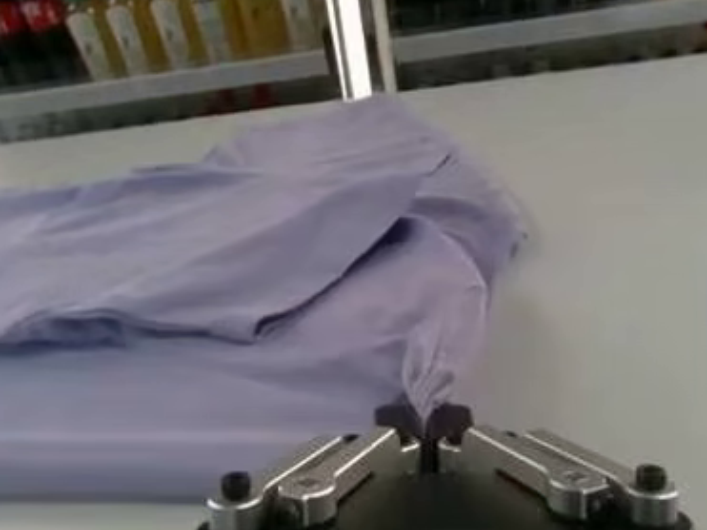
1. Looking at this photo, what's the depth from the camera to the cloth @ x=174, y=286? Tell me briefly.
Roughly 32.3 cm.
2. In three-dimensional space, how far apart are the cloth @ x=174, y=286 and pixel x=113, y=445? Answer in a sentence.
The distance is about 9.4 cm.
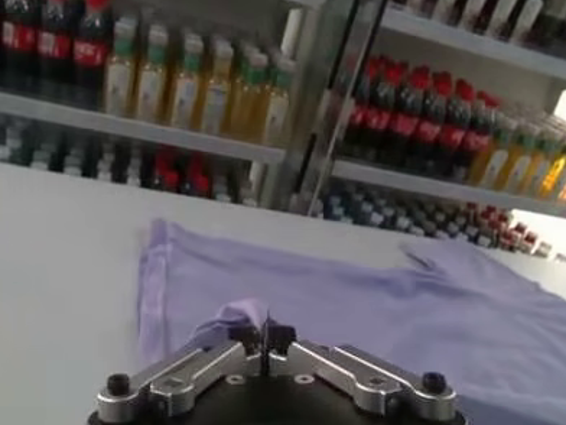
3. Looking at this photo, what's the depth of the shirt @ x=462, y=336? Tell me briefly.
Roughly 47.6 cm.
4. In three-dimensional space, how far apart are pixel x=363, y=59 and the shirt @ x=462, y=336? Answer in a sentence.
The distance is about 67.7 cm.
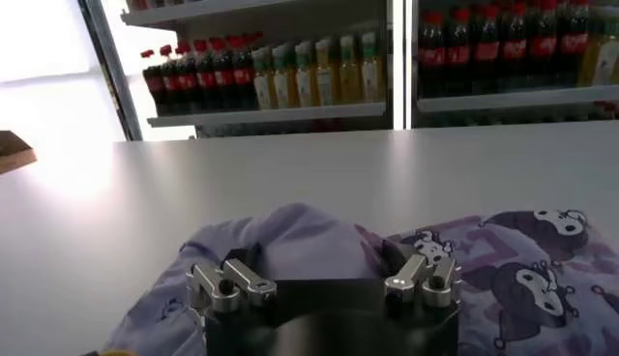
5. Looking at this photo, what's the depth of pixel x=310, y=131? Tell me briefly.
Roughly 128.7 cm.
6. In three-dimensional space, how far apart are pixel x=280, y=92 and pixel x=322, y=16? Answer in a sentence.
The distance is about 40.7 cm.
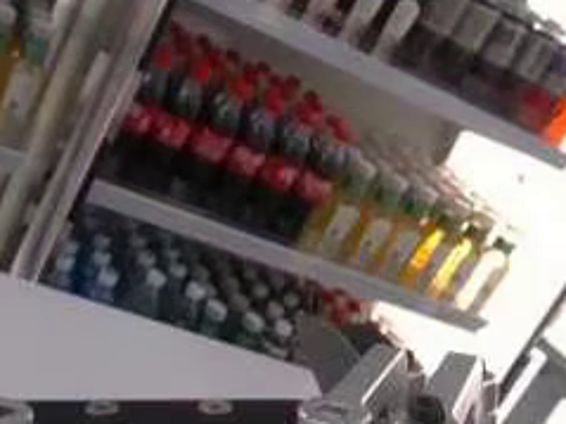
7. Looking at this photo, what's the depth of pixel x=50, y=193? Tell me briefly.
Roughly 108.2 cm.
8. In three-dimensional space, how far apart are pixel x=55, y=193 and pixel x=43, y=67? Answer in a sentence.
The distance is about 20.0 cm.
